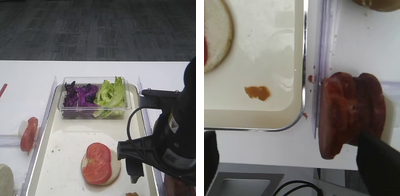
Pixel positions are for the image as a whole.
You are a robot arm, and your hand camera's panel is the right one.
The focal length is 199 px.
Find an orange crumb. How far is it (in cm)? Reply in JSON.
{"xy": [257, 92], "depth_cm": 20.4}
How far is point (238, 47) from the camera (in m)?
0.190
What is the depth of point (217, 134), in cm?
22.7
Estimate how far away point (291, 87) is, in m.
0.199
